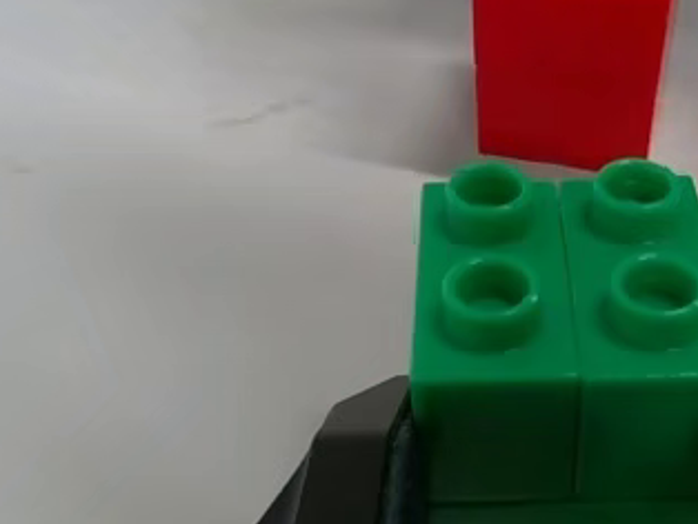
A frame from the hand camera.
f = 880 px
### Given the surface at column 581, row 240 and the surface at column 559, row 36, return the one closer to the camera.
surface at column 581, row 240

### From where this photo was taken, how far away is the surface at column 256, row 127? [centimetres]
16.0

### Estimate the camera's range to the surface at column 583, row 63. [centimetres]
13.6

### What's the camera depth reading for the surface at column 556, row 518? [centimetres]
9.3

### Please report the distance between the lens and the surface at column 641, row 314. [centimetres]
8.0

